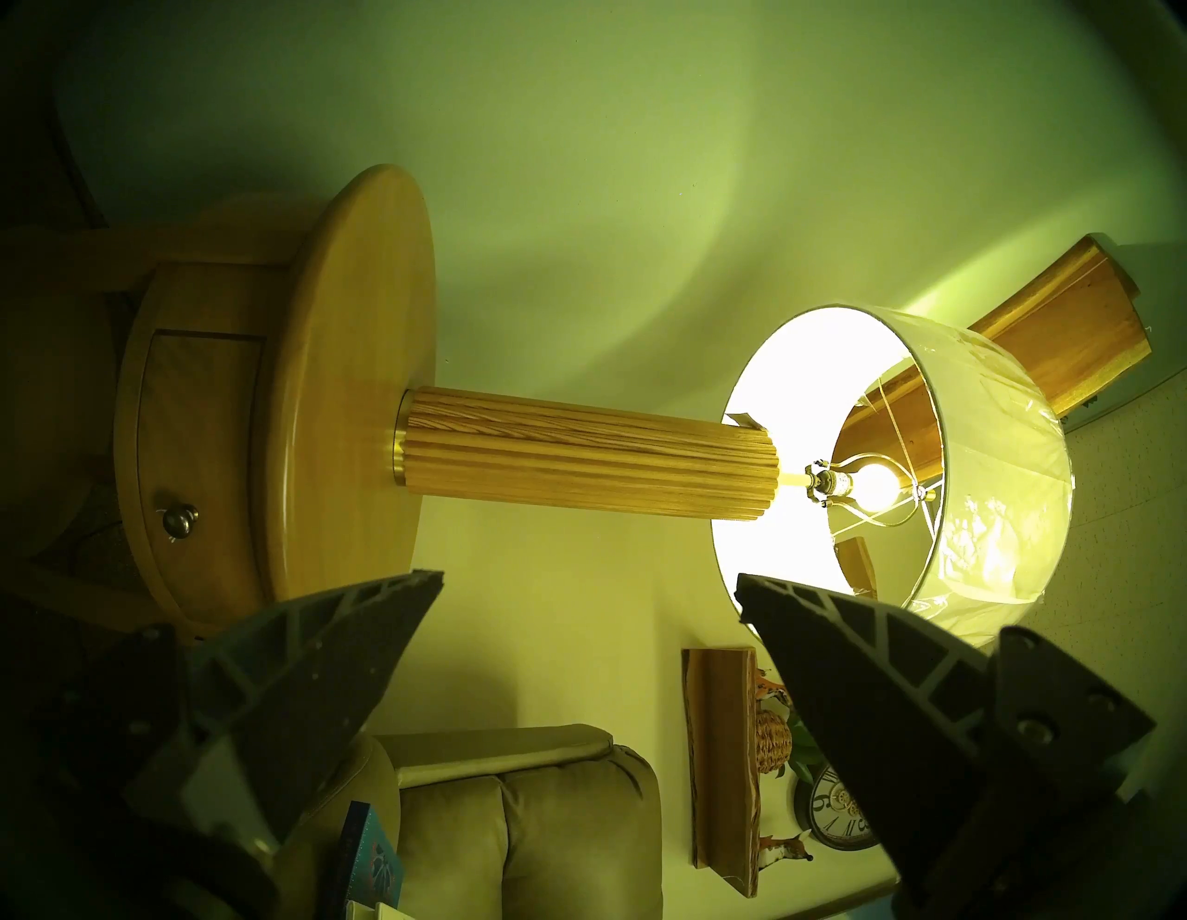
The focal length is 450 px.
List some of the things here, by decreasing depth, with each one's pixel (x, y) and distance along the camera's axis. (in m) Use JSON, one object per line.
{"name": "round clock", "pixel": [824, 807], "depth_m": 1.162}
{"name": "wooden wall shelf", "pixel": [721, 705], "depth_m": 1.141}
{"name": "animal figurine", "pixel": [765, 688], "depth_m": 1.115}
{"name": "wicker basket", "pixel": [774, 745], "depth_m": 1.075}
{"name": "animal figurine", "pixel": [772, 850], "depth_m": 1.014}
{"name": "green sofa", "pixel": [547, 823], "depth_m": 0.627}
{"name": "table lamp", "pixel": [998, 512], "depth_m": 0.368}

